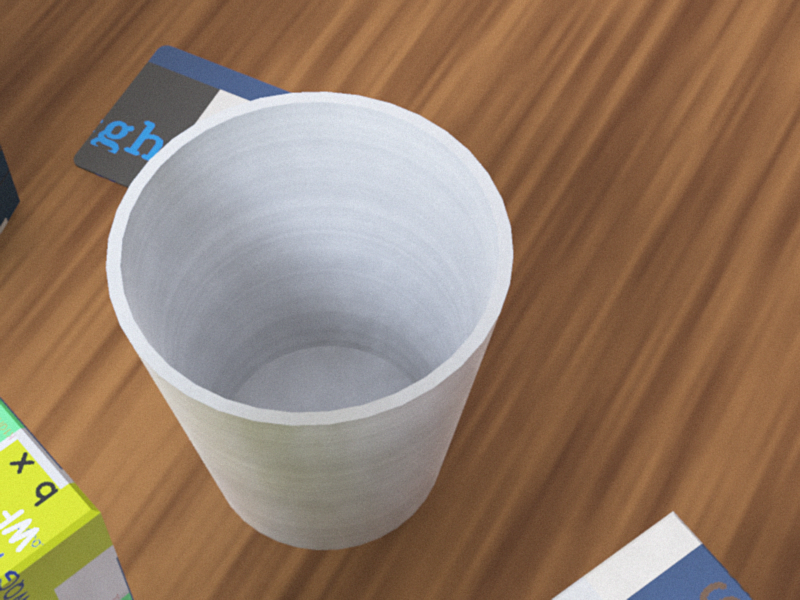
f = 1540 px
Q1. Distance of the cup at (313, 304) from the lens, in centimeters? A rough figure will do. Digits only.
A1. 41

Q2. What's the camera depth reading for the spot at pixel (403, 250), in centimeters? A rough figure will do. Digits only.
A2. 39

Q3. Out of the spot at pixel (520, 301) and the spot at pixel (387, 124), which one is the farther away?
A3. spot at pixel (520, 301)

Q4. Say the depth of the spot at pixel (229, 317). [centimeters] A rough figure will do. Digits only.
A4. 40

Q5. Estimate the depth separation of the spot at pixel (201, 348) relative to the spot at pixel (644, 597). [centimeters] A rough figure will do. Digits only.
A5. 6

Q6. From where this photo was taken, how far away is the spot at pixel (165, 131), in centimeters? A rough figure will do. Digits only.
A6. 47

